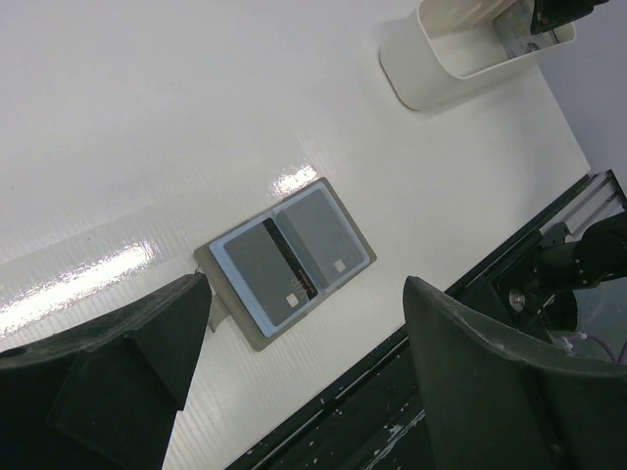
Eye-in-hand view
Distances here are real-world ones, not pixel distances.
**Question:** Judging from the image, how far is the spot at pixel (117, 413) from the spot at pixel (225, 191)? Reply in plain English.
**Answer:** It comes to 28.2 cm.

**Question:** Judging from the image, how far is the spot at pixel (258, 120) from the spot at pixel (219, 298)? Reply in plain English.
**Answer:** It comes to 17.9 cm.

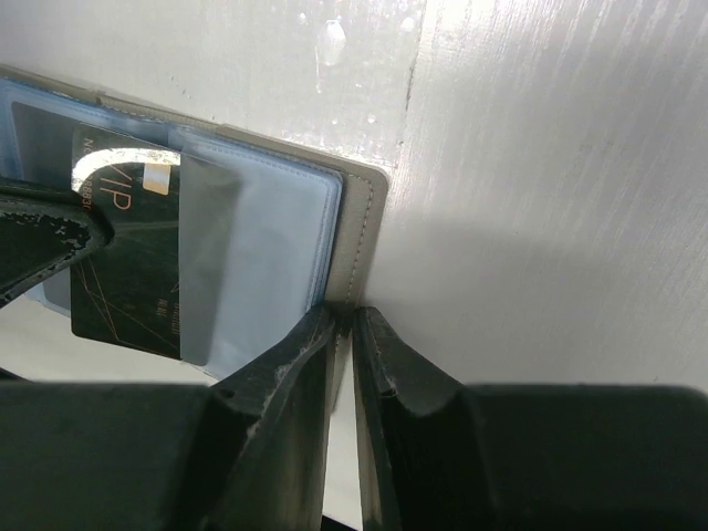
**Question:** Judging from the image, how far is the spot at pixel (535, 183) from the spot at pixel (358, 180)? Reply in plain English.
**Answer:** It comes to 4.9 cm.

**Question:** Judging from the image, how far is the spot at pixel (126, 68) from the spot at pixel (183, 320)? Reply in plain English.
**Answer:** It comes to 8.9 cm.

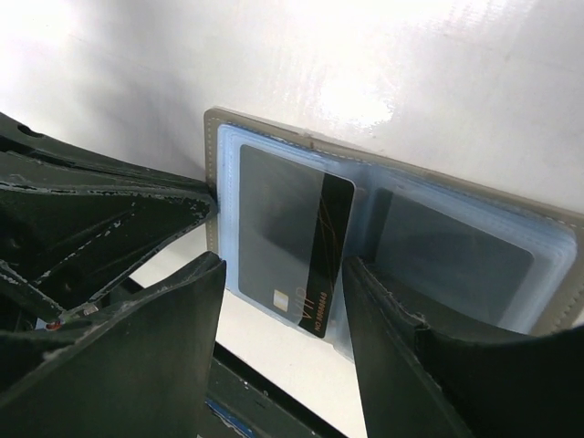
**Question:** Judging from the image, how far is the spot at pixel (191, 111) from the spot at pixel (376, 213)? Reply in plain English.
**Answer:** It comes to 9.9 cm.

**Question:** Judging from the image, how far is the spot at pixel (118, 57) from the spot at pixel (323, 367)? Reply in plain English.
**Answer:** It comes to 19.6 cm.

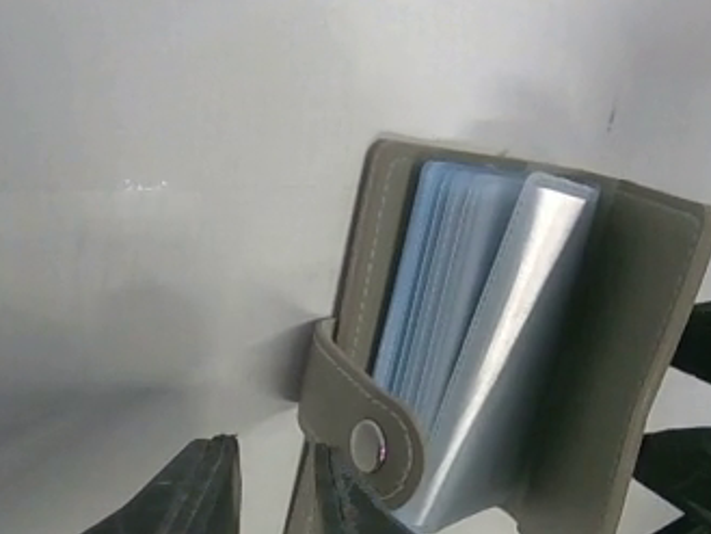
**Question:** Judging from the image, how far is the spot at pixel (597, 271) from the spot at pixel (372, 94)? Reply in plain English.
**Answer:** It comes to 6.6 cm.

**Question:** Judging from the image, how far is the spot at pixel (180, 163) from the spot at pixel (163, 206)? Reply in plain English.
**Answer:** It comes to 0.8 cm.

